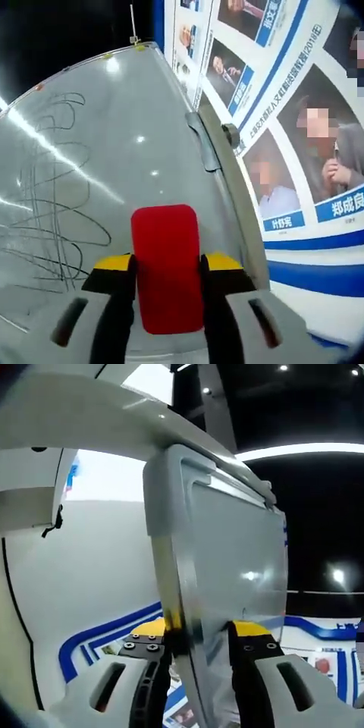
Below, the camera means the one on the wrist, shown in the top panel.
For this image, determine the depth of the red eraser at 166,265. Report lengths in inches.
4 in or so.
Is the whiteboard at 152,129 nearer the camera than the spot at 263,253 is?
Nope
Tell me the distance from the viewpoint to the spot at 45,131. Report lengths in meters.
Close to 0.19 m.
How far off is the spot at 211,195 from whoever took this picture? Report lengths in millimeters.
I'd say 170 mm.
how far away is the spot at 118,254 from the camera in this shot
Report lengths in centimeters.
Maybe 14 cm.
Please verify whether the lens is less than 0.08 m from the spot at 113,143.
Nope
